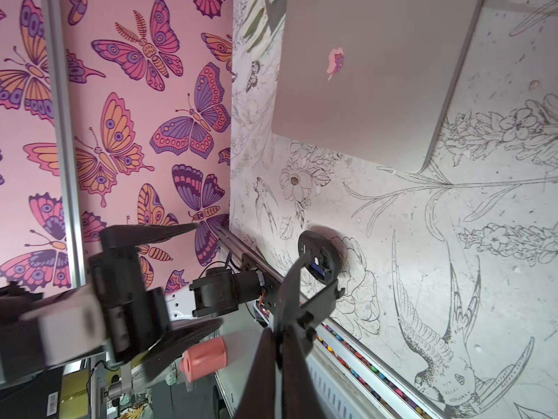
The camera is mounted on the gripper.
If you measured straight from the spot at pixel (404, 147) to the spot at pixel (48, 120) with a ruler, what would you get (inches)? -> 29.5in
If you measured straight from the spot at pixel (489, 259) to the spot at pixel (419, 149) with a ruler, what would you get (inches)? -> 4.3in
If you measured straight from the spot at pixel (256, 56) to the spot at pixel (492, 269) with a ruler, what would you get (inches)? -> 20.6in
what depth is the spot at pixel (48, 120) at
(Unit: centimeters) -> 54.9cm
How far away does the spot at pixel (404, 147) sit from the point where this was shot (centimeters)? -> 25.3cm
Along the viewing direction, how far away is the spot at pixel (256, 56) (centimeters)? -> 50.9cm
